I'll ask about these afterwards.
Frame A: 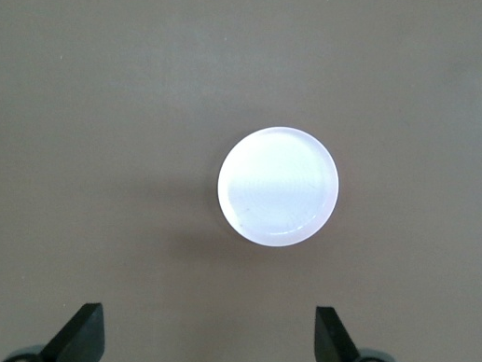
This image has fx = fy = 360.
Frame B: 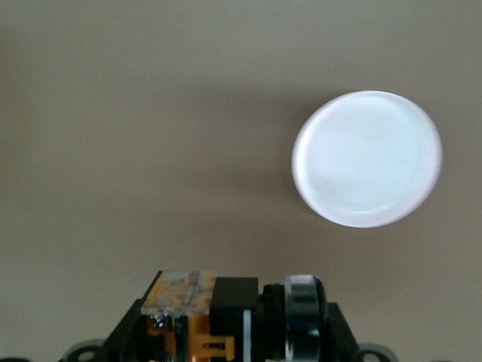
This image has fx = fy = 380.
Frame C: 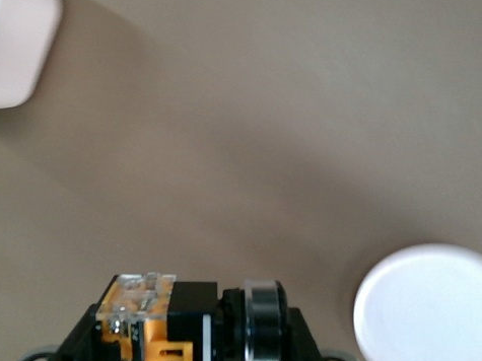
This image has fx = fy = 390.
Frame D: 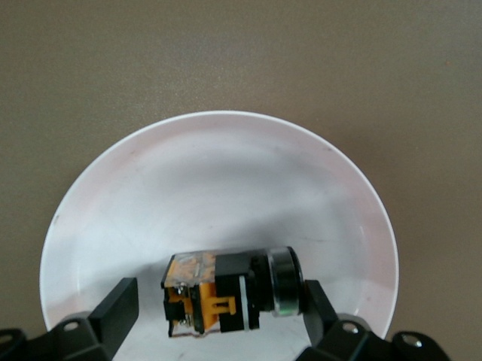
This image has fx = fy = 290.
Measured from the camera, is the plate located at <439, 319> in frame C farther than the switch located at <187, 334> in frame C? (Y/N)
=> Y.
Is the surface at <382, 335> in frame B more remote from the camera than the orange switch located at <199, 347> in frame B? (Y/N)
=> Y.
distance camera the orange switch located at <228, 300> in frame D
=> 5.1 in.
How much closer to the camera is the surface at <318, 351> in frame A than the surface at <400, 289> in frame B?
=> 16.7 in.
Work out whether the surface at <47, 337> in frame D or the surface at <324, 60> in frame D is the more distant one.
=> The surface at <324, 60> in frame D.
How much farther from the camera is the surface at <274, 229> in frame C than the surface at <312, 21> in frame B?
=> 2.8 in.
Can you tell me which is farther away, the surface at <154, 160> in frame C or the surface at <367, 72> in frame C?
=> The surface at <154, 160> in frame C.
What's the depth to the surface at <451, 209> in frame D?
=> 6.8 in.
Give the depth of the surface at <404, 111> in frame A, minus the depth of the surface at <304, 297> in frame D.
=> 16.7 in.
